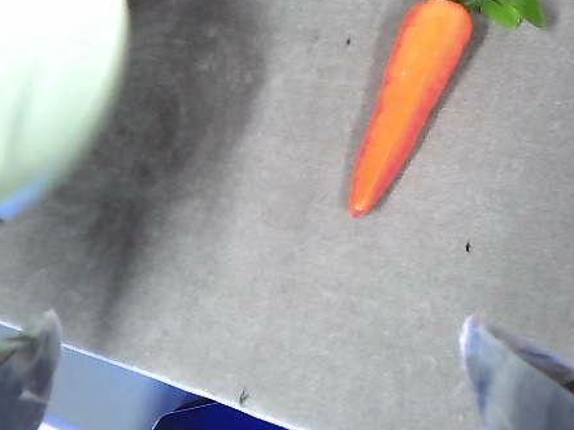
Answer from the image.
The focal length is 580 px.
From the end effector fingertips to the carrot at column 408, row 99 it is 25.2 cm.
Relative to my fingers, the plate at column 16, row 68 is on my left.
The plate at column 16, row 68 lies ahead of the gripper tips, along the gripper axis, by 29.7 cm.
